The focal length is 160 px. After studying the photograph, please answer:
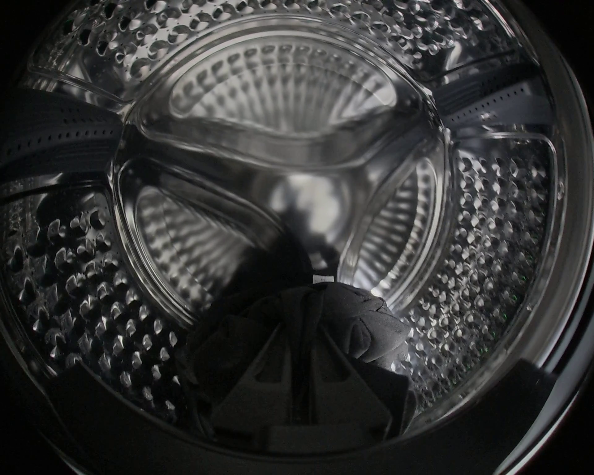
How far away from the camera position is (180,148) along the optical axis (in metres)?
0.131

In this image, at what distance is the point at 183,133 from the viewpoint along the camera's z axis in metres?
0.128

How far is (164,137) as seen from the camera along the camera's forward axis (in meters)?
0.124

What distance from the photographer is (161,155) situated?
131 millimetres

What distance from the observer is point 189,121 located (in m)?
0.126

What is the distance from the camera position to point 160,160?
134 mm

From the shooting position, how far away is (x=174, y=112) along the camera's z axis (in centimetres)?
12.1
